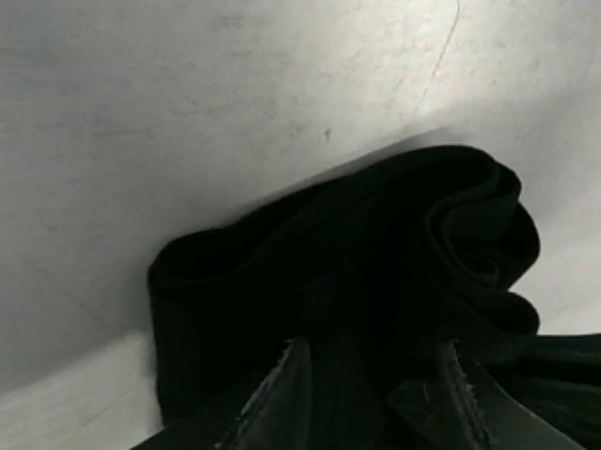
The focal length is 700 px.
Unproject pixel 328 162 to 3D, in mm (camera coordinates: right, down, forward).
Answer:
(7, -14, 162)

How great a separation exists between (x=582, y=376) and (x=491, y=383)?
0.054 meters

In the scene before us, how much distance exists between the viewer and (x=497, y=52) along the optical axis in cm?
17.7

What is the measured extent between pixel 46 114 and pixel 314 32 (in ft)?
0.172

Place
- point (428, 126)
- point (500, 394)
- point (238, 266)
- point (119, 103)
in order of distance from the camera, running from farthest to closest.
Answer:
point (428, 126) > point (238, 266) > point (119, 103) > point (500, 394)

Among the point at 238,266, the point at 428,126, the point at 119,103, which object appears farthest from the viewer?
the point at 428,126

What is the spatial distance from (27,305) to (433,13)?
0.103 m

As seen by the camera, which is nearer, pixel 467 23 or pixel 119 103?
pixel 119 103

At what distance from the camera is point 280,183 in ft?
0.512

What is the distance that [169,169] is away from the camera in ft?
0.450

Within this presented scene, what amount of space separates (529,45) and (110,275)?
12.1 cm

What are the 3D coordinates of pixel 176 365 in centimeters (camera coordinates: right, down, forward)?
(-2.6, 3.0, 15.3)

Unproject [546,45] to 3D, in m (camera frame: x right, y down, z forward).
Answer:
(0.068, -0.050, 0.188)

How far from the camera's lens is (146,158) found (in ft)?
0.437

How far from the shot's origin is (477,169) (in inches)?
6.64

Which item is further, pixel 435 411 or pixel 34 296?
pixel 435 411

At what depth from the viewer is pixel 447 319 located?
14.9 centimetres

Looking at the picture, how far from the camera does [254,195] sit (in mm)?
154

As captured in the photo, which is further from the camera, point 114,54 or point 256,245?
point 256,245

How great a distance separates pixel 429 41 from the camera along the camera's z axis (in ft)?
0.528

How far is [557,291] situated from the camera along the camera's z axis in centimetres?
28.3

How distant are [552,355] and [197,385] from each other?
0.080 metres

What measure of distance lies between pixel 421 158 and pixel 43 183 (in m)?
0.084
